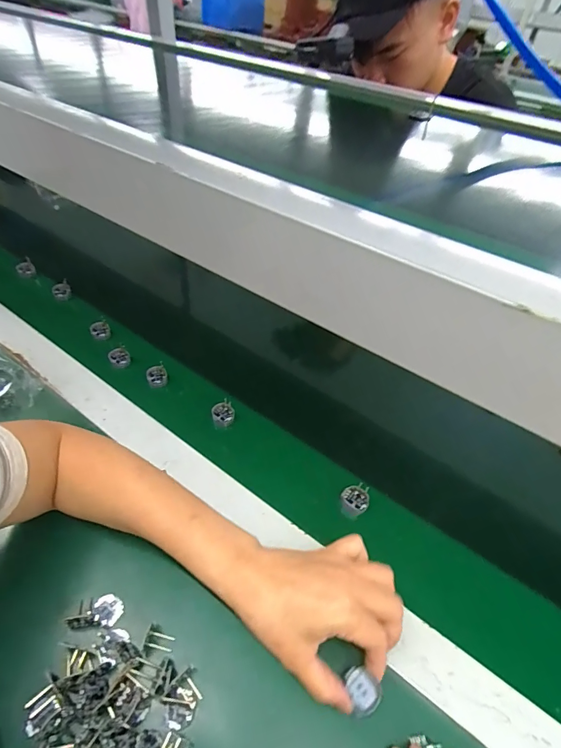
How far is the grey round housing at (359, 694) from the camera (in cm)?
30.5
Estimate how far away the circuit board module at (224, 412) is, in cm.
49.9
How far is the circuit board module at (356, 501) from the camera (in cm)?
43.4
